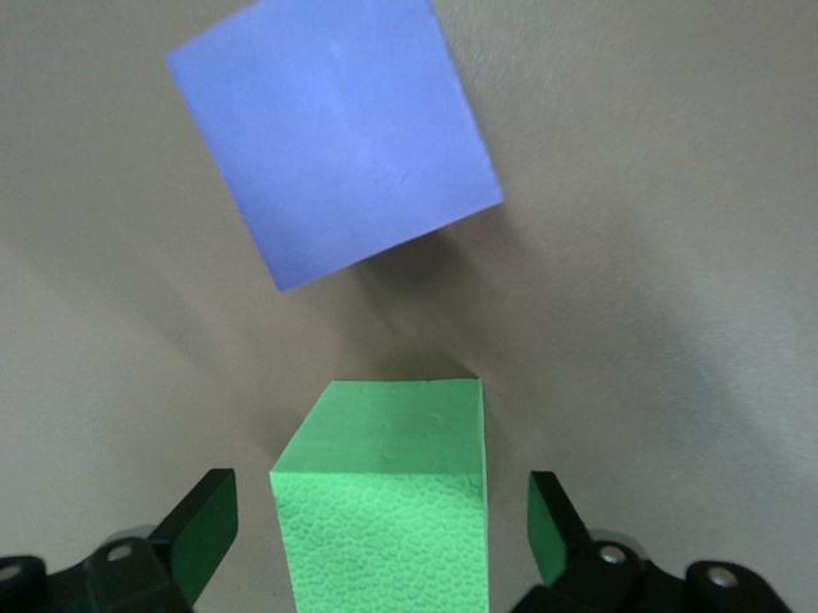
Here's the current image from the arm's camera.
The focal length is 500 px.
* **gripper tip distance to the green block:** 3.4 cm
